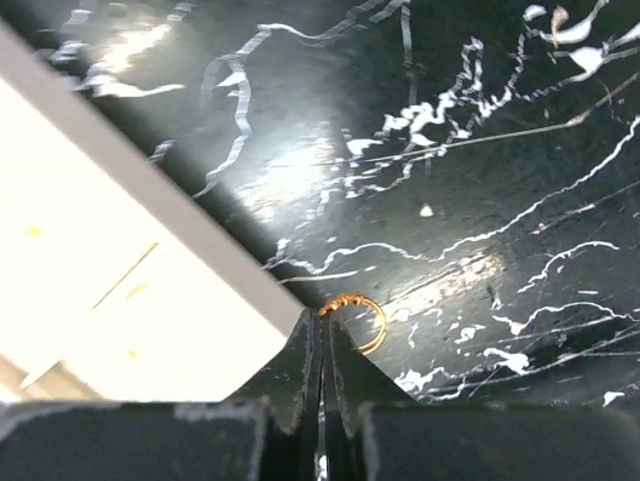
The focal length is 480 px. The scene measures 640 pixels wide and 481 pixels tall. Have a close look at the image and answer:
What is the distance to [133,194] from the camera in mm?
175

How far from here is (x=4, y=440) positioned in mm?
32

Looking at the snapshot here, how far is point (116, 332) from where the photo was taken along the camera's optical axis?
22.6 cm

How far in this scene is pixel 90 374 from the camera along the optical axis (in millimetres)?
240

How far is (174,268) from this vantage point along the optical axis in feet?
0.676

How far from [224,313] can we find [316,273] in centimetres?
4.7

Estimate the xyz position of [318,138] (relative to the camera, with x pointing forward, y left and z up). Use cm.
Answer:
(18.1, 0.0, 3.8)

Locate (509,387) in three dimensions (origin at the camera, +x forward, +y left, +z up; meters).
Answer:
(0.214, -0.088, -0.068)

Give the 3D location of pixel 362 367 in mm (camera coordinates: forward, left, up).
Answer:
(95, -9, -26)

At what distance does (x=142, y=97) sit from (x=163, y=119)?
0.011 m

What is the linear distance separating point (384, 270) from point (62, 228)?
0.446 ft

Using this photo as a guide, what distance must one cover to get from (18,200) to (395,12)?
16.4 cm

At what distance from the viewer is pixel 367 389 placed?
3.27 inches

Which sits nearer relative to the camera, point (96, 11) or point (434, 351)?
point (96, 11)

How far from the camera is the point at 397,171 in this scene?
7.16 inches

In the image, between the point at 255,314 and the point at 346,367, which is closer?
the point at 346,367

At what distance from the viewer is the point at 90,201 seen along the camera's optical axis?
192 millimetres

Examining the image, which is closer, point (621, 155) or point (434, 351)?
point (621, 155)

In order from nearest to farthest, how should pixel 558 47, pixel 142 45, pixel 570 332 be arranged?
pixel 558 47
pixel 142 45
pixel 570 332

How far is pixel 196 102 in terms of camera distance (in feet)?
0.599

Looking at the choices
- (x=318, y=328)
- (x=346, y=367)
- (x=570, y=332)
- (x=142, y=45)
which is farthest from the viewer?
(x=570, y=332)

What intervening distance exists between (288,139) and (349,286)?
67mm

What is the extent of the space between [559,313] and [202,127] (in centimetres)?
16.4
